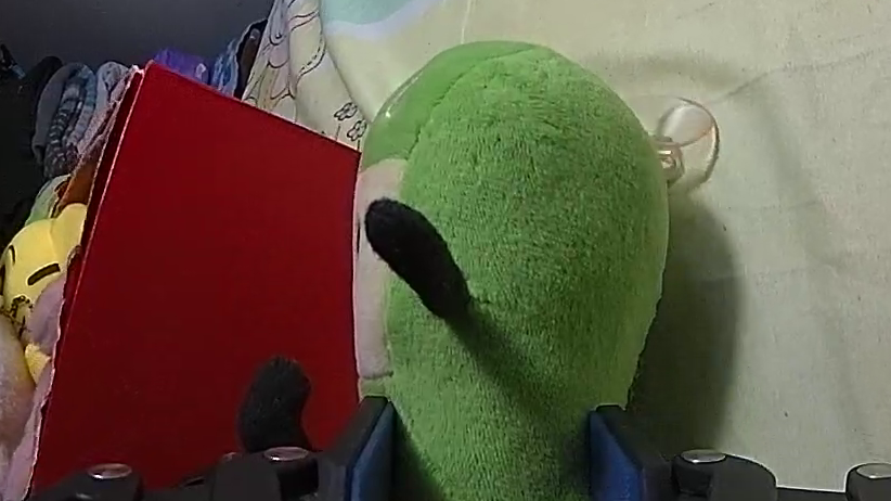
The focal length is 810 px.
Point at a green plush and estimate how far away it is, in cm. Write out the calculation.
Position in the image: (513, 190)
Opposite edges: (355, 324), (640, 352)
Size in the image = sqrt((640 - 355)^2 + (352 - 324)^2) = 286 px
Actual size: about 4.9 cm
Depth = focal length * actual size / size in the image = 810 * 4.9 / 286 = 13.9 cm
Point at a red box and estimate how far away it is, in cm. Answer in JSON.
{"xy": [211, 264], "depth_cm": 25.3}
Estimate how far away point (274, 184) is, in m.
0.274
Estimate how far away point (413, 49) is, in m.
0.388
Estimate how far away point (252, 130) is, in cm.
27.3
